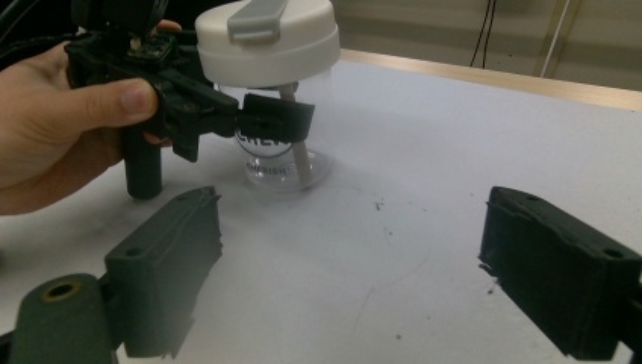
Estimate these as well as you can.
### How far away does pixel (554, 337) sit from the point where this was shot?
Somewhere near 7.2 cm.

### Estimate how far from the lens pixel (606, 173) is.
Pixel (606, 173) sits about 22.3 cm away.

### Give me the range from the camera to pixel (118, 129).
It's roughly 20.5 cm from the lens.

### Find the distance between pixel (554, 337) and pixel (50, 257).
About 26.1 cm.

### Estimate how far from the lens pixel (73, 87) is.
About 17.6 cm.

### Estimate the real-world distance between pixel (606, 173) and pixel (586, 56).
Close to 128.5 cm.

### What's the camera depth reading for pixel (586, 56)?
About 116.5 cm from the camera.

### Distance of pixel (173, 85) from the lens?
16.0 cm from the camera.

